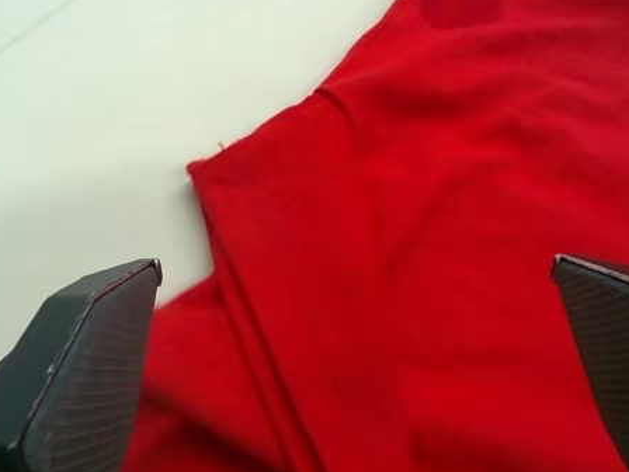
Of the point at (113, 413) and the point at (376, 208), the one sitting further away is the point at (376, 208).
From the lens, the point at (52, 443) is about 6.0 cm away.
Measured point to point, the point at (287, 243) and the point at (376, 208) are 3.1 cm apart.
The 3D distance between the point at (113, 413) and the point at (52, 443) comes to 1.7 cm.
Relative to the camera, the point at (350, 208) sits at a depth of 16.8 cm.
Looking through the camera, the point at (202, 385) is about 12.8 cm away.
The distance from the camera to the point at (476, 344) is 14.4 cm.
